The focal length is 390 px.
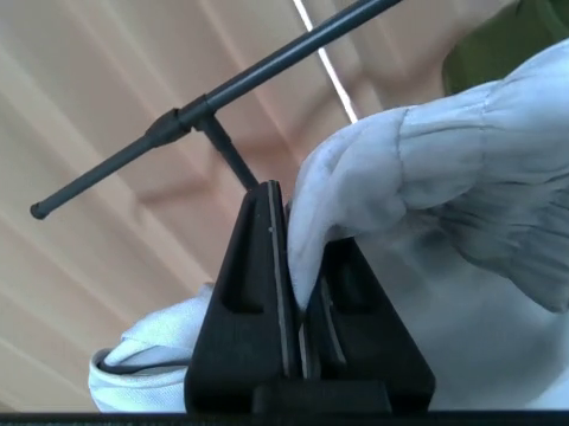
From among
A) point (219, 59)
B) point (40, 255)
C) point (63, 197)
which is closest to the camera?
point (63, 197)

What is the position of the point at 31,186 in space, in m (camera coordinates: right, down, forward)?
(-0.484, -0.051, 0.704)

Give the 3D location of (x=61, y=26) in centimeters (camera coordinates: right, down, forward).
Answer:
(-32.7, -27.3, 54.2)

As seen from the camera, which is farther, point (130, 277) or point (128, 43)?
point (130, 277)

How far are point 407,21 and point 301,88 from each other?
0.18m

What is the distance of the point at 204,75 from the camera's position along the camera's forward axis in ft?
1.97

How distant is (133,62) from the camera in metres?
0.56

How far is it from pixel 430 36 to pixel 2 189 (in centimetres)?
79.1

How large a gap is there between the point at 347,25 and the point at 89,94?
42.5 centimetres

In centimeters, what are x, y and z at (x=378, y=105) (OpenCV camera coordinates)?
(14.3, -16.7, 61.5)

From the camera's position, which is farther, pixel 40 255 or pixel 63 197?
pixel 40 255

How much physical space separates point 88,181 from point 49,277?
48.1cm

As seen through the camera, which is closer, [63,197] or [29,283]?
[63,197]

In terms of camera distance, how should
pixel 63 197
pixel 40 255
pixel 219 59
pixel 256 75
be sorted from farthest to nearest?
pixel 40 255 > pixel 219 59 > pixel 63 197 > pixel 256 75

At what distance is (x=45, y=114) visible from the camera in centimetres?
60.2

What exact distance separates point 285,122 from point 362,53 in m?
0.17

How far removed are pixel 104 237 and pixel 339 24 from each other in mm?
637

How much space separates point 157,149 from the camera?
67.9 centimetres

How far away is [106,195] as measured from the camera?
732 mm

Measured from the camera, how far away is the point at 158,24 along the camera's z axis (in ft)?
1.77

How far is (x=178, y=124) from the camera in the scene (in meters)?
0.44

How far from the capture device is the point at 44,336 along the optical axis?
37.31 inches

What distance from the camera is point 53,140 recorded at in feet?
2.12
